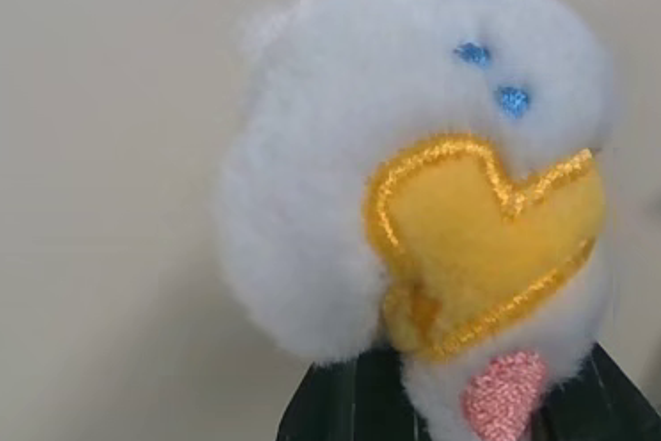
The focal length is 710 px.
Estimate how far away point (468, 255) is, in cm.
6.6
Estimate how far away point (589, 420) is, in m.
0.066
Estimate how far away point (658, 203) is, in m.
0.159
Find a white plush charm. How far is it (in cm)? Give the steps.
Position in the image: (411, 187)
Endpoints: (220, 230), (605, 308)
Apparent size = √((605 - 220)² + (308 - 230)²) = 393 px
True size ≈ 4.0 cm
Depth = focal length × true size / apparent size = 710 × 4.0 / 393 = 7.2 cm
